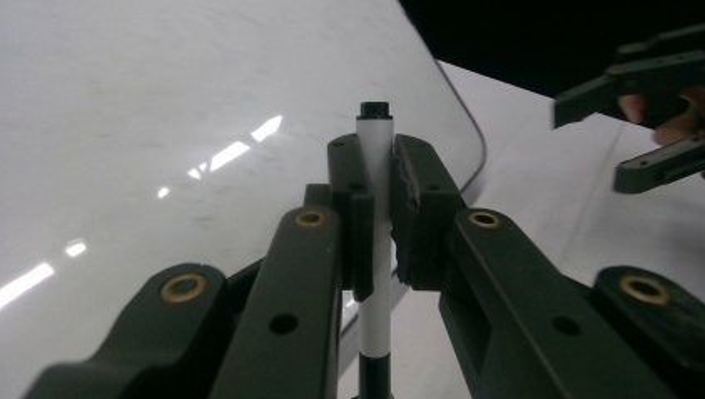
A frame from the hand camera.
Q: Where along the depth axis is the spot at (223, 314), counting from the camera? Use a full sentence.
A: From the lens, the spot at (223, 314) is about 6.4 centimetres away.
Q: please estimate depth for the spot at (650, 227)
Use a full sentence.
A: In camera coordinates, the spot at (650, 227) has a depth of 31.6 centimetres.
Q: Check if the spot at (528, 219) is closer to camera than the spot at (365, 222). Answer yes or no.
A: No.
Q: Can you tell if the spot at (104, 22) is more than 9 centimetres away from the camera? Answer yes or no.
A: Yes.
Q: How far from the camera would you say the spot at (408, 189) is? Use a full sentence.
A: From where the picture was taken, the spot at (408, 189) is about 9.2 centimetres away.
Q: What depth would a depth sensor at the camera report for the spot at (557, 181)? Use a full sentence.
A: The camera depth at the spot at (557, 181) is 35.4 centimetres.
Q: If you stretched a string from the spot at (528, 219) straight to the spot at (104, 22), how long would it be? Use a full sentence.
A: In the real scene, the spot at (528, 219) and the spot at (104, 22) are separated by 32.9 centimetres, point to point.
